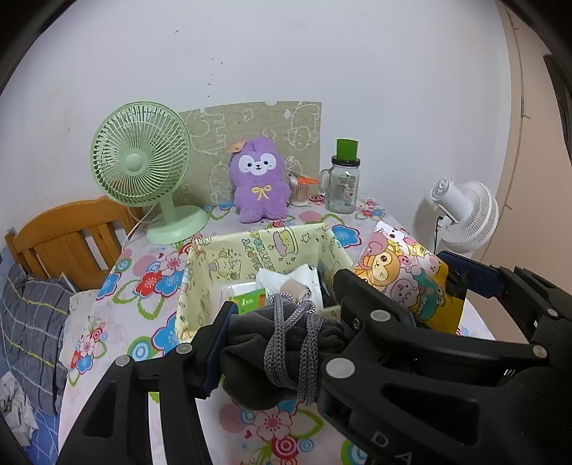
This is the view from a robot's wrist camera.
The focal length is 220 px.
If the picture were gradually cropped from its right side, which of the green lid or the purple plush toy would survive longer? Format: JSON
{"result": "the purple plush toy"}

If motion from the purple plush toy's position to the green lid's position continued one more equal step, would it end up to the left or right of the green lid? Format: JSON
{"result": "right"}

